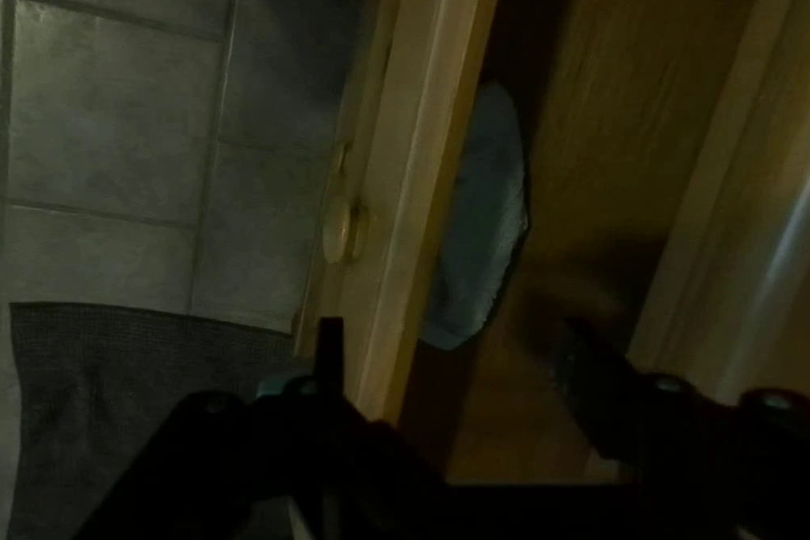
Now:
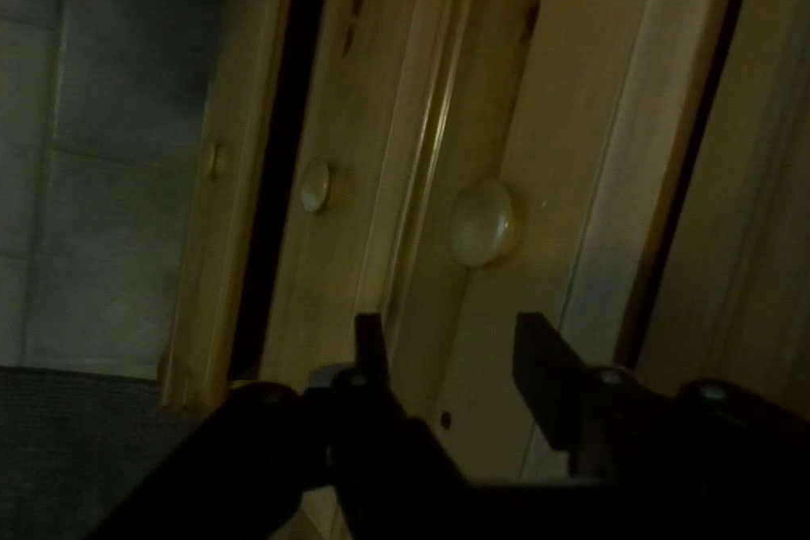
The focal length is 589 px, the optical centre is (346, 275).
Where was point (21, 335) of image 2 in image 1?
[189, 290]
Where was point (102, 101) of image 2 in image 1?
[257, 100]
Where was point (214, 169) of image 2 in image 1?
[343, 166]
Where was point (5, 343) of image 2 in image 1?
[177, 295]
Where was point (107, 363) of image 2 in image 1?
[253, 317]
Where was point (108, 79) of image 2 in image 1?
[262, 82]
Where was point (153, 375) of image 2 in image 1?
[287, 329]
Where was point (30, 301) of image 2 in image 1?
[196, 263]
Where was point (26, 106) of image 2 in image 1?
[199, 106]
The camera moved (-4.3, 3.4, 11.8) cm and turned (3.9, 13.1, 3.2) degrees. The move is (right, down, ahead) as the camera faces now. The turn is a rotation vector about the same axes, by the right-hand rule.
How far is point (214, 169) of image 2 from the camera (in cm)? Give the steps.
In image 1: (343, 166)
Lens distortion: small
Corrected for the turn = (343, 166) rotated by (-3.9, -13.1, -3.2) degrees = (201, 209)
Disparity in y = 209 - 169 = 40 px
Pixels from centre = 209 - 275 = -66 px
Depth = (focal length · move down - pixels from centre · move ahead) / disparity = (589 · 3.4 - (-66) · 11.8) / 40 = (2002.6 - (-778.8)) / 40 = 2781.4 / 40 = 69.5 cm
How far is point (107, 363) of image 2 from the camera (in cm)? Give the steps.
In image 1: (253, 317)
Lens distortion: small
Corrected for the turn = (253, 317) rotated by (-3.9, -13.1, -3.2) degrees = (110, 371)
Disparity in y = 371 - 363 = 8 px, too small to triangulate
Depth by eye ≈ 92.2 cm
